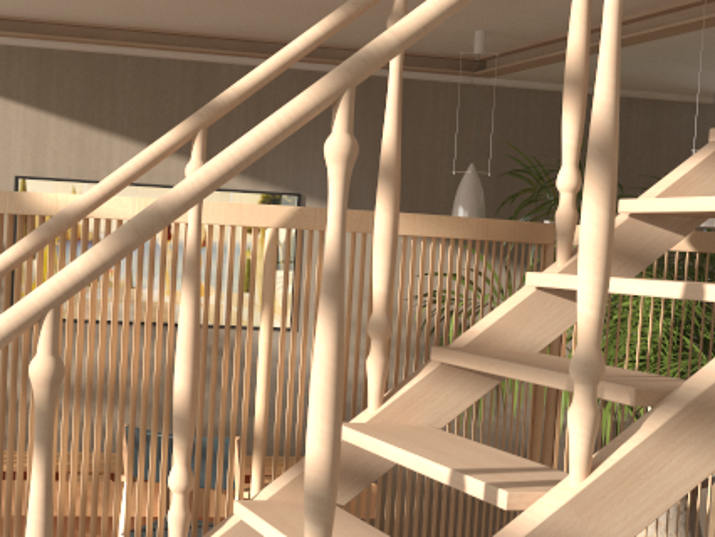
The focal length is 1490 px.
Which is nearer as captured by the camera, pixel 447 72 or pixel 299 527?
pixel 299 527

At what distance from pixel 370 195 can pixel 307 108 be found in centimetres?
485

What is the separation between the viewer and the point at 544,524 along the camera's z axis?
2301 millimetres

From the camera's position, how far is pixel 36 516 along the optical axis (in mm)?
2059

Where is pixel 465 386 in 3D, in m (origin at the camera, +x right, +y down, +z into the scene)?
(0.23, 0.26, 3.26)

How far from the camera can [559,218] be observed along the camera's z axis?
11.0 ft

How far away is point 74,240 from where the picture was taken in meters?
3.24

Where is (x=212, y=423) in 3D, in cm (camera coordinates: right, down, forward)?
(-32, 34, 327)

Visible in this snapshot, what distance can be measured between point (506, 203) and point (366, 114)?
816 mm

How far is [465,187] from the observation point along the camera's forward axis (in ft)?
20.3

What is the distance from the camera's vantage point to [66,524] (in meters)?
6.03

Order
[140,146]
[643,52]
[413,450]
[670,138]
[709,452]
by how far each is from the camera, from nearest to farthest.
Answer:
[709,452] < [413,450] < [643,52] < [140,146] < [670,138]

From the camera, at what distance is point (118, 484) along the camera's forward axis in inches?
128

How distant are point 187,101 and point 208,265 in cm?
356

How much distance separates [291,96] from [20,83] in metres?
1.24

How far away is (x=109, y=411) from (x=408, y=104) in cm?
405

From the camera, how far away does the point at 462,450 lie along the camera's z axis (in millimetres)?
2829

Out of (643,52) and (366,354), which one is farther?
(643,52)

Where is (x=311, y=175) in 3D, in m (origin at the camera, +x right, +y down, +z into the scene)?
(-0.22, -0.43, 6.92)

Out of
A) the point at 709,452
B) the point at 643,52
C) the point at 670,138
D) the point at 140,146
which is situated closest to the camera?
the point at 709,452

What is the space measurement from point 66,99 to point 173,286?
3492mm

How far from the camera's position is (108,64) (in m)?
6.59

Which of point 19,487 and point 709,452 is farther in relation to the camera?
point 19,487
